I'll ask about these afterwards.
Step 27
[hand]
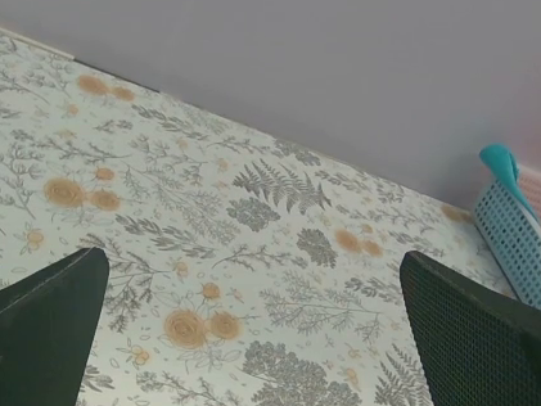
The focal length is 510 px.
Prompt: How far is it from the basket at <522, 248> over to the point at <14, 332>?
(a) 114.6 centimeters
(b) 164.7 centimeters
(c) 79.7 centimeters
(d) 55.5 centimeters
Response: (c)

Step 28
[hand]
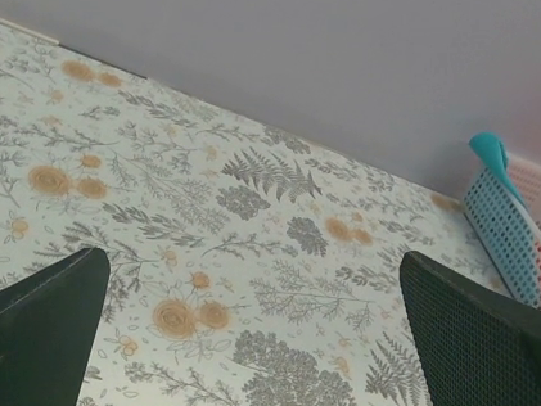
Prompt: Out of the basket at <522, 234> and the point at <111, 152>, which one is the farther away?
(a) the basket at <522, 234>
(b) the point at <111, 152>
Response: (a)

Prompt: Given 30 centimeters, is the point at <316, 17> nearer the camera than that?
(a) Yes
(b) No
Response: (b)

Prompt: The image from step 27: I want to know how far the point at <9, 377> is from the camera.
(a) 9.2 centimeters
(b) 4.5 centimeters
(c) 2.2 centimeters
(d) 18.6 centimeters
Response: (a)

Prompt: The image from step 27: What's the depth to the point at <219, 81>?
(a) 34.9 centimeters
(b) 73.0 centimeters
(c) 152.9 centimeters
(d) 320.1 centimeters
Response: (b)

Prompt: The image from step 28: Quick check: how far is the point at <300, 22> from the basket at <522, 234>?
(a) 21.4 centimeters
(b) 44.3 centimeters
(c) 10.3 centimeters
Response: (b)

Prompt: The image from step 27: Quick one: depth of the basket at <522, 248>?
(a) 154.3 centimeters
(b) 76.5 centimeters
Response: (b)

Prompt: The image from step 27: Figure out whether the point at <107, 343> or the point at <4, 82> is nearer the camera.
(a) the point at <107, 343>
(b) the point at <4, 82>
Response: (a)

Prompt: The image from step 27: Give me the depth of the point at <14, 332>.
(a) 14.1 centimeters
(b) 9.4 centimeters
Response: (b)

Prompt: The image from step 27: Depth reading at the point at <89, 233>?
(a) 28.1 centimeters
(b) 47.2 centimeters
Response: (b)

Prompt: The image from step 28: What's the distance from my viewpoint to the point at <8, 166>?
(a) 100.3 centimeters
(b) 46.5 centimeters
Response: (b)

